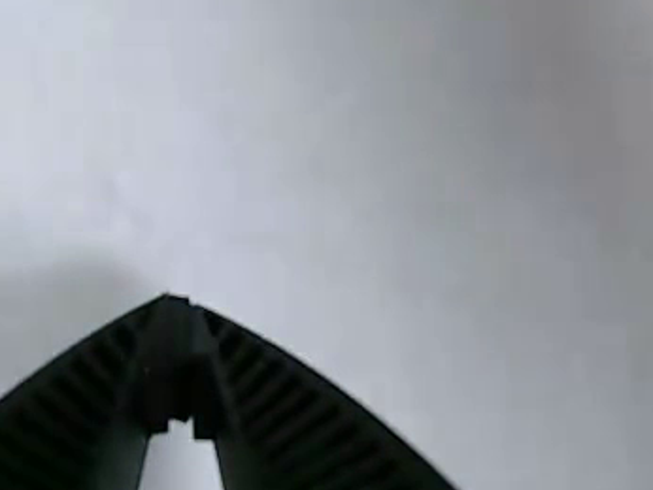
[request] Can you tell if the surface at (184,42) is more than 8.1 centimeters away from the camera?
[reply] Yes.
[request] In this picture, how far from the camera is the surface at (350,300) (cm)? Use a full sentence.
[reply] Looking through the camera, the surface at (350,300) is about 14.2 centimeters away.
[request] distance camera the surface at (85,283)
Measure in cm. Use a full sentence.
[reply] The surface at (85,283) has a depth from the camera of 13.8 centimeters.
[request] Please tell me the depth of the surface at (374,262) as seen from the camera. Measure in cm. Use a full sentence.
[reply] Seen from the camera, the surface at (374,262) lies at a depth of 14.3 centimeters.
[request] Is the surface at (176,296) less than 8 centimeters from the camera?
[reply] No.
